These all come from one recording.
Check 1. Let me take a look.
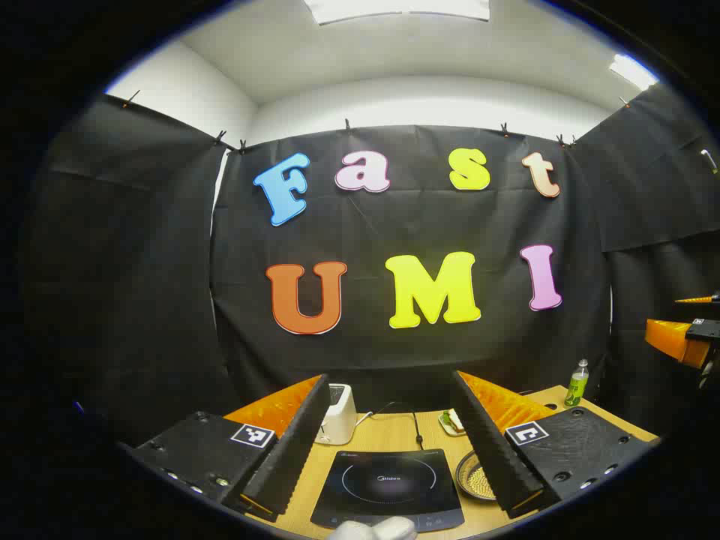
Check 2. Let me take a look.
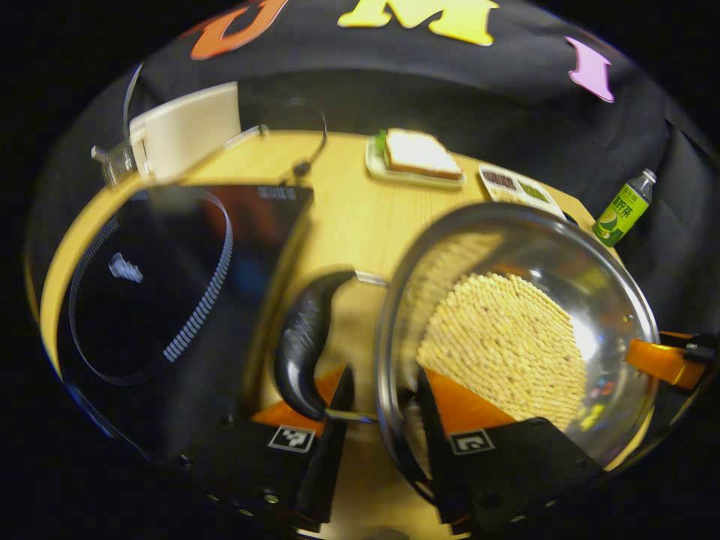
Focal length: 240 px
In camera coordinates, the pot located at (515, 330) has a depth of 16 cm.
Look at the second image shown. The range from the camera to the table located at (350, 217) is 25 cm.
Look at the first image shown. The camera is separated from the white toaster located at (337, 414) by 51 cm.
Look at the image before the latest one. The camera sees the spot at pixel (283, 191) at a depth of 88 cm.
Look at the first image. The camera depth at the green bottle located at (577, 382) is 41 cm.
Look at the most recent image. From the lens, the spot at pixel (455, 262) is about 18 cm away.
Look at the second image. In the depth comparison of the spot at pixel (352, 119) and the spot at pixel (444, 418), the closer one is the spot at pixel (444, 418).
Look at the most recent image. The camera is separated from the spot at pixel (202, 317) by 12 cm.
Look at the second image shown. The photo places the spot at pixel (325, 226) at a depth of 24 cm.
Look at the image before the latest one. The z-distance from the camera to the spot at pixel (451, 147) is 84 cm.
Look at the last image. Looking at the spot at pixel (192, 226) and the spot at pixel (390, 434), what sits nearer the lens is the spot at pixel (390, 434).
